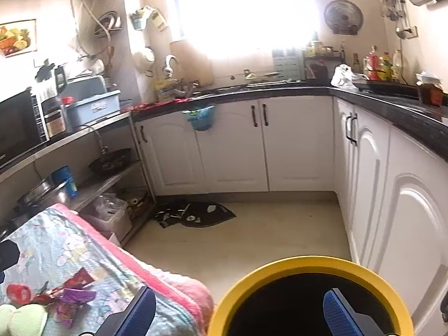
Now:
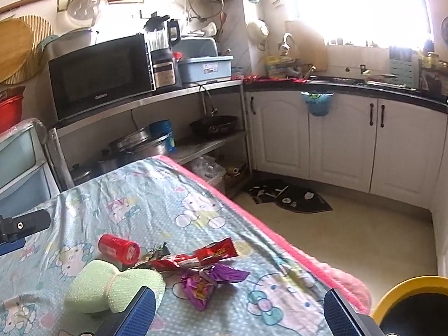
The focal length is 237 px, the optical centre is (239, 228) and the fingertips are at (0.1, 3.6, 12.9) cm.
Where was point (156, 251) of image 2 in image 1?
[41, 290]
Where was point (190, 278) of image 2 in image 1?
[60, 305]
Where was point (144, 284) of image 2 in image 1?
[31, 316]
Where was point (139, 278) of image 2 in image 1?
[27, 312]
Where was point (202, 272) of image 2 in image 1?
[62, 298]
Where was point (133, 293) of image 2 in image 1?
[25, 324]
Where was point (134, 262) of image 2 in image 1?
[27, 302]
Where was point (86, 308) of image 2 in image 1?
out of view
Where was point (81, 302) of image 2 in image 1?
out of view
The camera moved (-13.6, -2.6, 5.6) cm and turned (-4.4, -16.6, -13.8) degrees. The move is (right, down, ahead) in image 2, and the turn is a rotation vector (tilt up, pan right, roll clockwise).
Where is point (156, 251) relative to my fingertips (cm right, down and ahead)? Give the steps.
Same point in image 1: (41, 290)
Lens distortion: too large to triangulate
Depth by eye ≈ 32.3 cm
Right of the camera ≈ -11.8 cm
Down from the camera ≈ 3.3 cm
Offset = (right, down, depth) − fingertips = (-11.8, 3.3, 32.3) − (0.1, 3.6, 12.9) = (-11.9, -0.3, 19.4) cm
Between the fingers? no
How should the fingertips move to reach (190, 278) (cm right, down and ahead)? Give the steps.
Same point in image 1: (60, 305)
Lens distortion: too large to triangulate
Depth by eye ≈ 28.0 cm
Right of the camera ≈ -6.0 cm
Down from the camera ≈ 6.1 cm
Offset = (right, down, depth) − fingertips = (-6.0, 6.1, 28.0) − (0.1, 3.6, 12.9) = (-6.1, 2.5, 15.1) cm
Between the fingers? no
